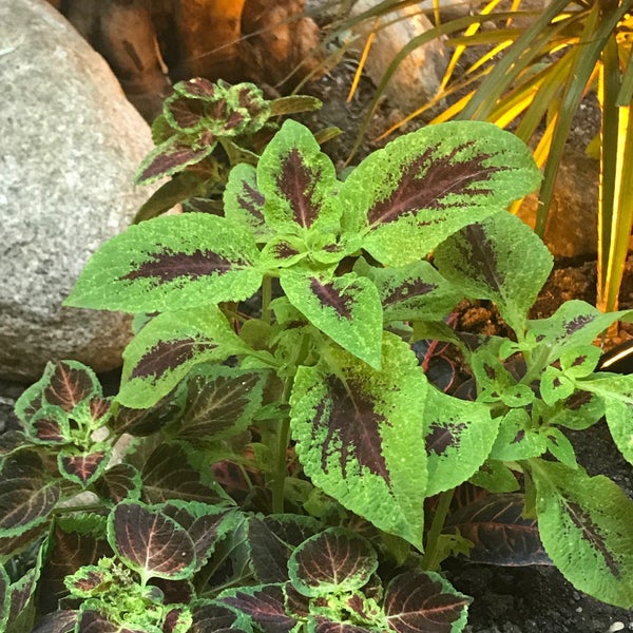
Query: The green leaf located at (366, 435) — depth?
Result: ~50.6 cm
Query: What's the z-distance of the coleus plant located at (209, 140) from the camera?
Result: ~68.1 cm
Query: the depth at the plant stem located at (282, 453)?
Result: ~62.1 cm
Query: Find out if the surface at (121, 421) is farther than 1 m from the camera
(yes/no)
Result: No
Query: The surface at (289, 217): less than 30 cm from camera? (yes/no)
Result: No
